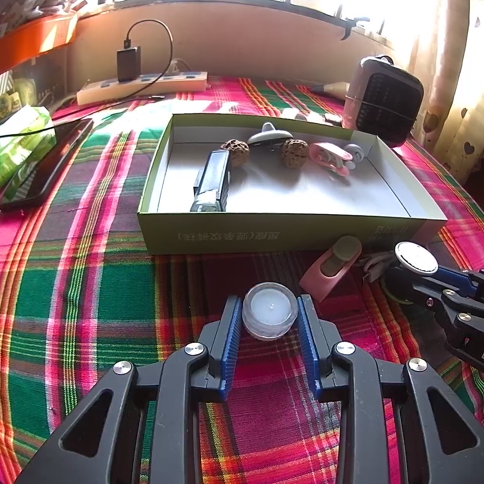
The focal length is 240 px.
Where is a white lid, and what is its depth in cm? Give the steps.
Location: (269, 306)
Opposite edges: (270, 282), (270, 340)
Apparent size = 340 - 282 = 58 px
Real size ~ 2.9 cm
Distance from the camera = focal length * real size / apparent size = 240 * 2.9 / 58 = 12.0 cm
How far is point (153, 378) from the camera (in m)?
0.065
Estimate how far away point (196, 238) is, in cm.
13.4
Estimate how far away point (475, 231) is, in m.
0.252
